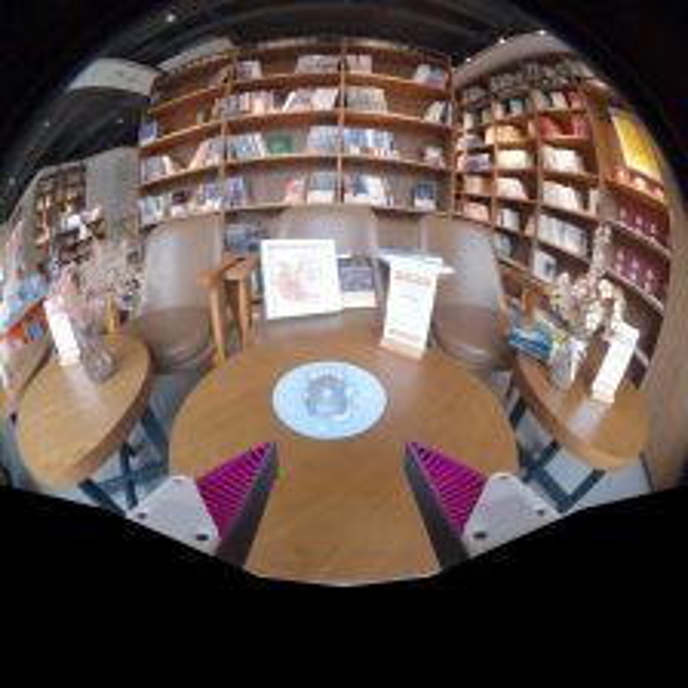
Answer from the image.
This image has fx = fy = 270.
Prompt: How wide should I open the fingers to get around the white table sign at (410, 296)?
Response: Edge to edge, the white table sign at (410, 296) spans 103 millimetres.

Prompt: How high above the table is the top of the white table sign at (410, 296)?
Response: Measured up from the table, the highest point of the white table sign at (410, 296) is at 196 millimetres.

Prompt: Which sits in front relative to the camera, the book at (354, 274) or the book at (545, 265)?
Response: Checking the book at (354, 274) against the book at (545, 265), the one with less depth is the book at (354, 274).

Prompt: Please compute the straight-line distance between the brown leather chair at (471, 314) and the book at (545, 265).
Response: As the crow flies, the brown leather chair at (471, 314) to the book at (545, 265) is 1671 millimetres.

